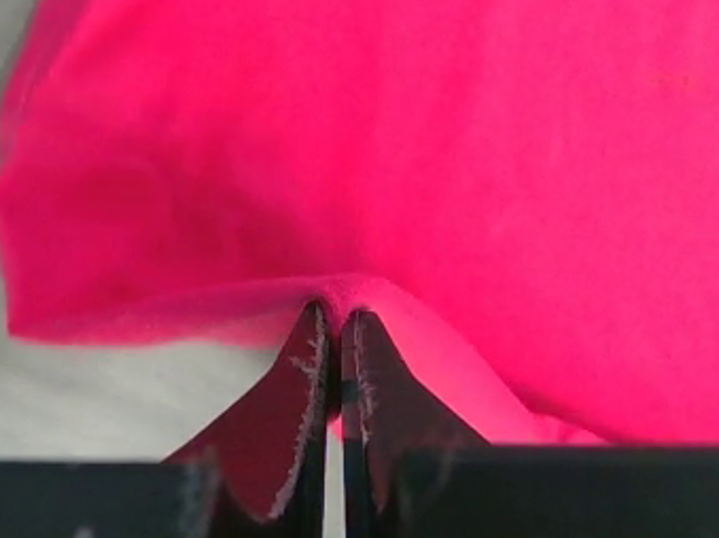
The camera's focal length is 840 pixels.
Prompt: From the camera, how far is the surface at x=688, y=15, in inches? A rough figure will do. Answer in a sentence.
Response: The camera sees the surface at x=688, y=15 at a depth of 13 inches.

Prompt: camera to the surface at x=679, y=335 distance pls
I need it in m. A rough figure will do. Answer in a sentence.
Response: In this image, the depth of the surface at x=679, y=335 is roughly 0.36 meters.

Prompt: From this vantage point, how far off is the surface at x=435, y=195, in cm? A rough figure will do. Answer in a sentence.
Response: Measured from the camera, the surface at x=435, y=195 is 30 centimeters away.

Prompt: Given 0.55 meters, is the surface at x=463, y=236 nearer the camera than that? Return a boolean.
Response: true

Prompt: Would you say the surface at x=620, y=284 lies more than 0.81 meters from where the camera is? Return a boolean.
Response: false

